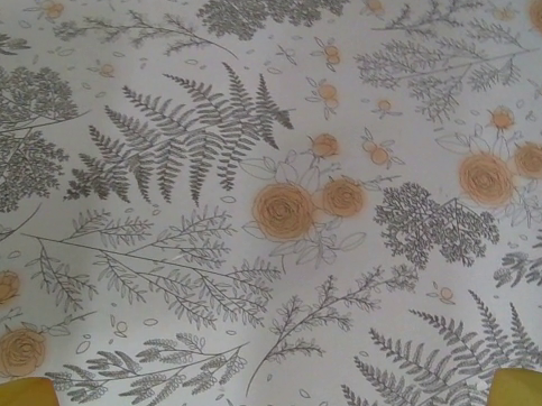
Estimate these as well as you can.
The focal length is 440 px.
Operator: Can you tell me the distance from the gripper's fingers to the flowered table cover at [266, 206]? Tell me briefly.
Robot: The distance from the fingertips to the flowered table cover at [266, 206] is 19.7 cm.
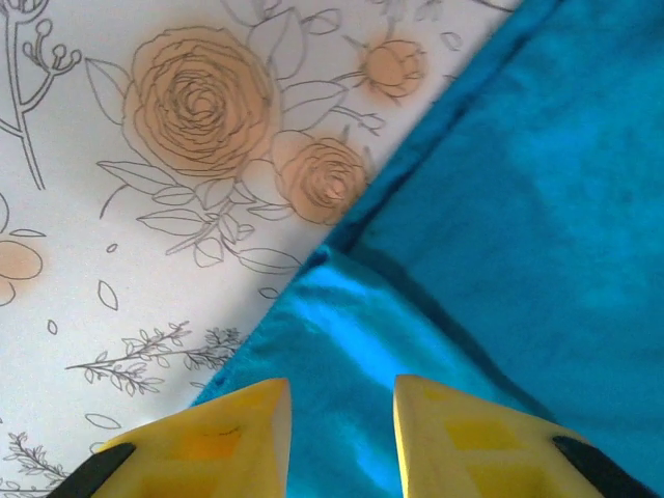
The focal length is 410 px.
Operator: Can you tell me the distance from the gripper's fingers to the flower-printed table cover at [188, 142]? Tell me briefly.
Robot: The distance from the fingertips to the flower-printed table cover at [188, 142] is 7.8 cm.
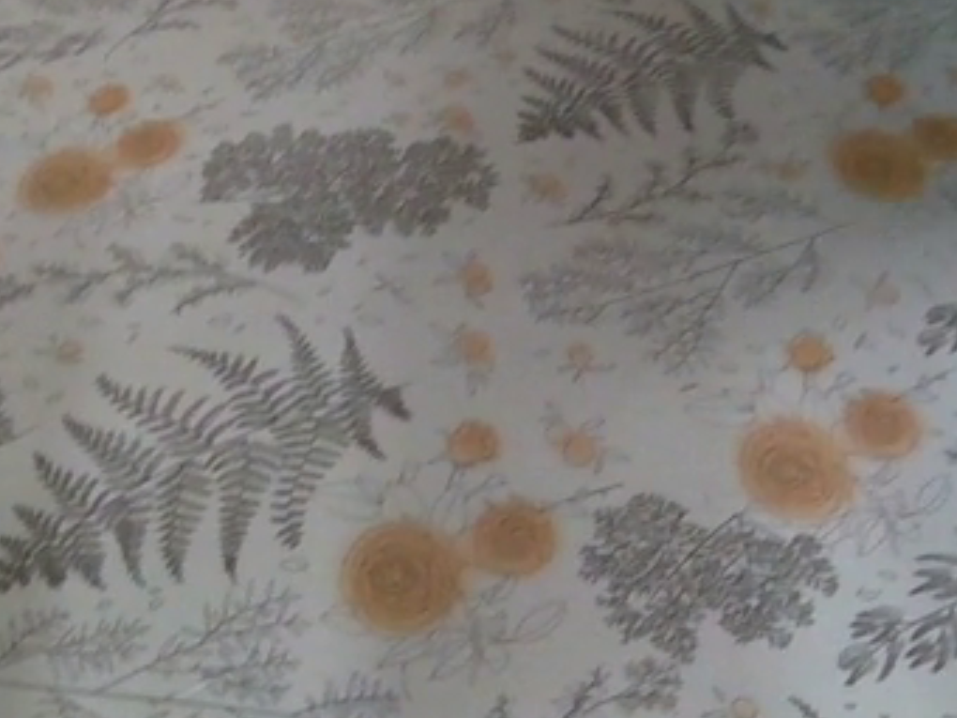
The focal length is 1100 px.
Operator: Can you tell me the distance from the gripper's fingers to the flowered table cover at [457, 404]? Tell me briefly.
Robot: The distance from the fingertips to the flowered table cover at [457, 404] is 32.0 cm.
